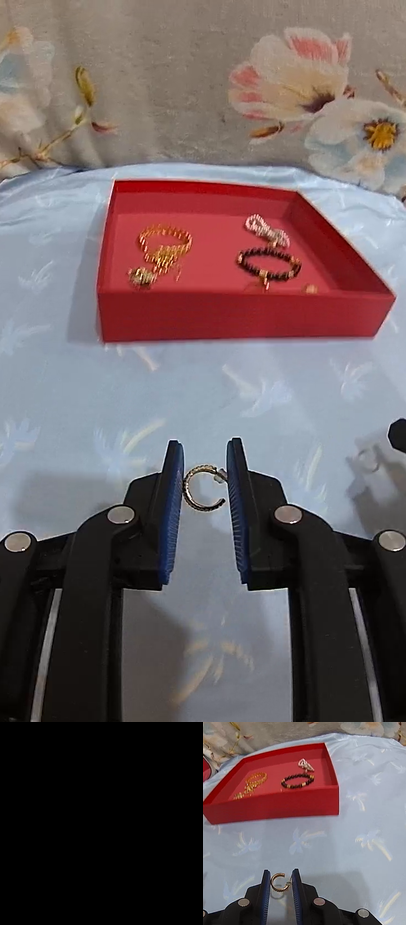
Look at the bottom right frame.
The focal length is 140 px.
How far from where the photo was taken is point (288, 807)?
207mm

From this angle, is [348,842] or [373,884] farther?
[348,842]

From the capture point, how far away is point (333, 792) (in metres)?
0.184

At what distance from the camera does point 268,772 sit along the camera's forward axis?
1.200 feet

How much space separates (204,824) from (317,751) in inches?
13.28

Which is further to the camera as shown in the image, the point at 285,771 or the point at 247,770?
the point at 247,770

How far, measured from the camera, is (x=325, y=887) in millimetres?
138

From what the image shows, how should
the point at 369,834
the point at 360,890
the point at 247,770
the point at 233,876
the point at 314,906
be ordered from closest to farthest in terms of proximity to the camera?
1. the point at 314,906
2. the point at 360,890
3. the point at 233,876
4. the point at 369,834
5. the point at 247,770

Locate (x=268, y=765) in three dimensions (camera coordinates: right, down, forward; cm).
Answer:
(-9.9, -17.4, 39.9)

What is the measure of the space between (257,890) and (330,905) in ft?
0.158

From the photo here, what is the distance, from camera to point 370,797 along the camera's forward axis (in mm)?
233

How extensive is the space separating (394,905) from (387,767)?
30.0cm

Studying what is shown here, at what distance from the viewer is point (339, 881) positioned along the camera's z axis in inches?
5.53

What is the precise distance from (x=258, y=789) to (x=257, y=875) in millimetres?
210

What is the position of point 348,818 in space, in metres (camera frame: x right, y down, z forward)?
(0.065, -0.008, 0.205)

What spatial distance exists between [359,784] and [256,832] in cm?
20.9

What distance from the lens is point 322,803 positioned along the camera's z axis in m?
0.198

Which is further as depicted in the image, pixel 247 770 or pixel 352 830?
pixel 247 770

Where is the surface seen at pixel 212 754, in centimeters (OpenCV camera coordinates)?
(-41.6, -34.4, 52.7)

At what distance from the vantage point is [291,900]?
13.1 cm

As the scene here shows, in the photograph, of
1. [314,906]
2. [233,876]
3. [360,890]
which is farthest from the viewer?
[233,876]

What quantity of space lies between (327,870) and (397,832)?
0.378 ft

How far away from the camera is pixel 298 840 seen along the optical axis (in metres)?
0.189
